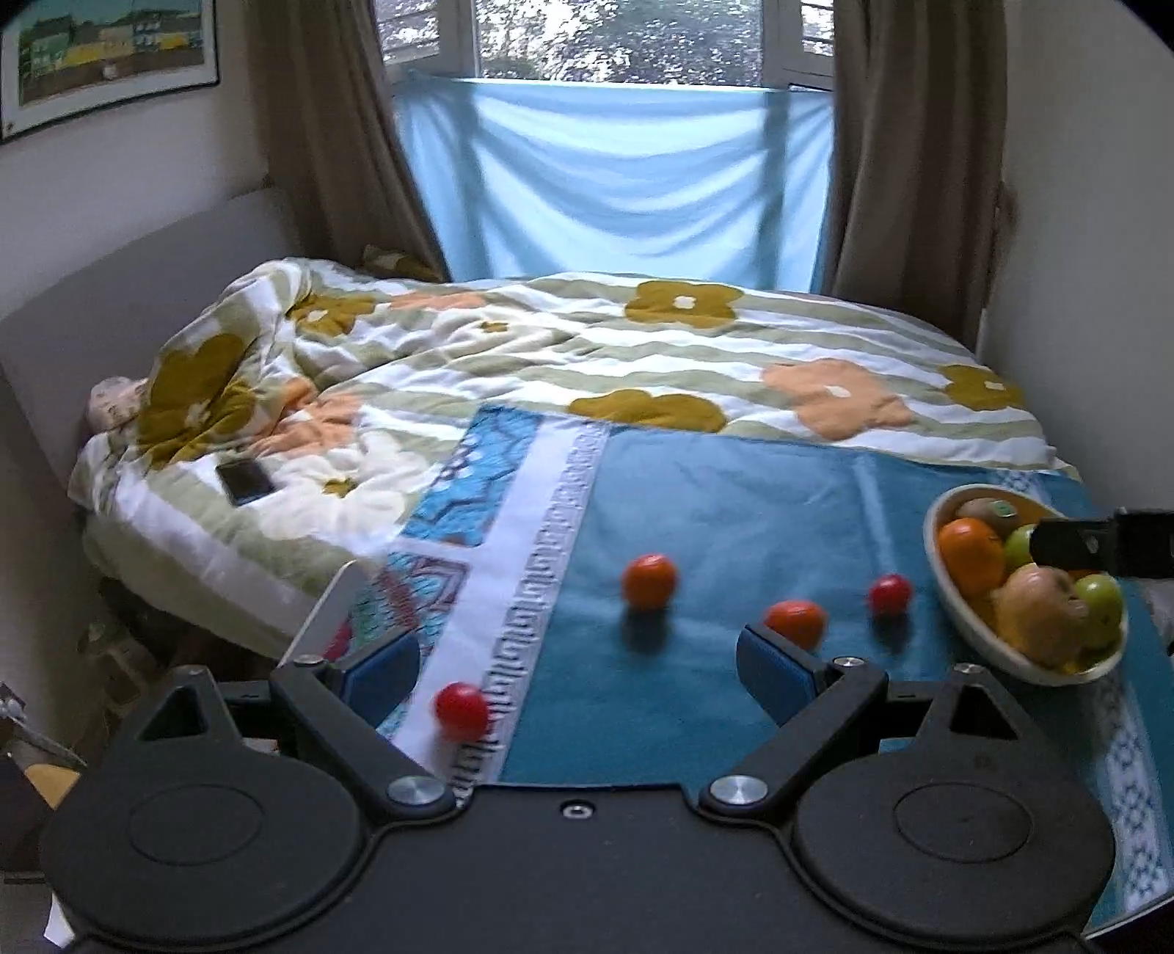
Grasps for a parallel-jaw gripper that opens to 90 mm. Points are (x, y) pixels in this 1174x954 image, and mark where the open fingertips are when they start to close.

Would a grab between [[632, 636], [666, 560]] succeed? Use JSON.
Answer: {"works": true}

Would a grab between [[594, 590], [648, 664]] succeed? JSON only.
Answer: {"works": false, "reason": "misses"}

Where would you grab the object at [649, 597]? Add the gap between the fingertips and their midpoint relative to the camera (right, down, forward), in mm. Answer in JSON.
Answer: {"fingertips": [[619, 565], [672, 634]], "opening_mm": 64, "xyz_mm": [42, 56, 337]}

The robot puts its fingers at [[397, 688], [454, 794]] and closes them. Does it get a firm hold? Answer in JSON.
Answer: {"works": false, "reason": "misses"}

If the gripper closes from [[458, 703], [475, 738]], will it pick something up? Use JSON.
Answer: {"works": false, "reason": "too_narrow"}

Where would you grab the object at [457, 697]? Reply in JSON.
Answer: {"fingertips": [[423, 736], [508, 702]]}

